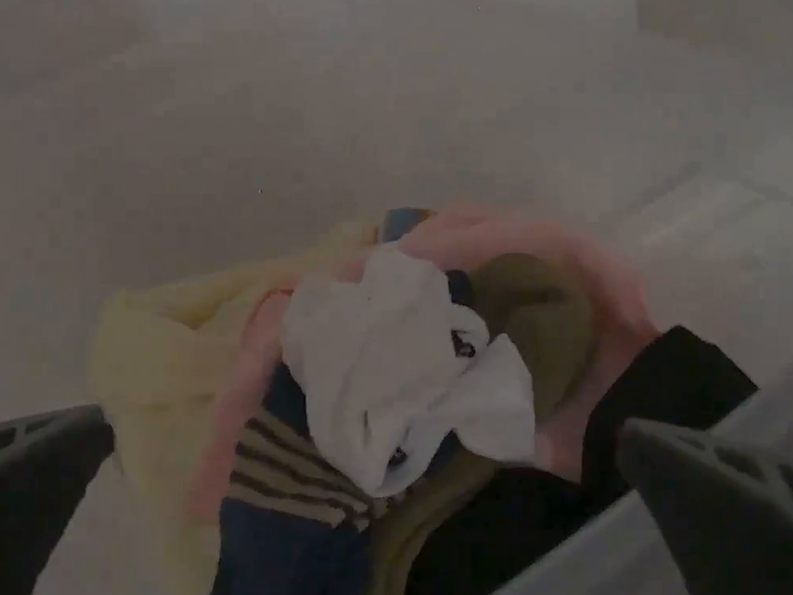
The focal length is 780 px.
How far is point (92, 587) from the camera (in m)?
0.42
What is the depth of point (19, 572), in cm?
8.7
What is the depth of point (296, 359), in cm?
32.7
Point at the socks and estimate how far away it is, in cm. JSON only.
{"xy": [398, 380], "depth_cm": 30.0}
